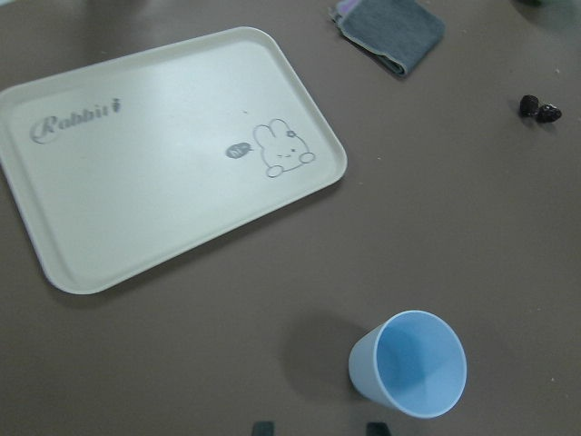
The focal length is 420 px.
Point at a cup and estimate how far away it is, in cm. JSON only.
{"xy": [408, 363], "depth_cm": 38.7}
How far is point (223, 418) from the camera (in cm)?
34.9
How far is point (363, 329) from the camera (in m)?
0.406
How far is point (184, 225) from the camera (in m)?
0.400
